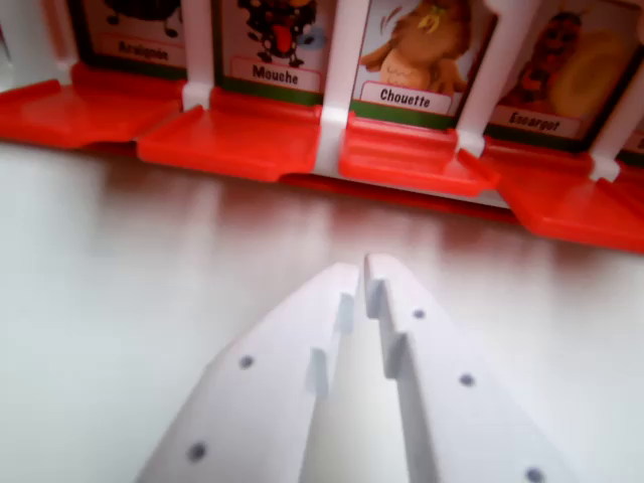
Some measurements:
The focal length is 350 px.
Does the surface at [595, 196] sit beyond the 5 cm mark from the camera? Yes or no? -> yes
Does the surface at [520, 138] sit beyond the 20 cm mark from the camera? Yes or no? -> no
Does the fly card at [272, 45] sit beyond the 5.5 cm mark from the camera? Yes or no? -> yes
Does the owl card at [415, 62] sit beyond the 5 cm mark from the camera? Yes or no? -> yes
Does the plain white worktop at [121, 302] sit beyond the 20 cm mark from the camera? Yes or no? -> no
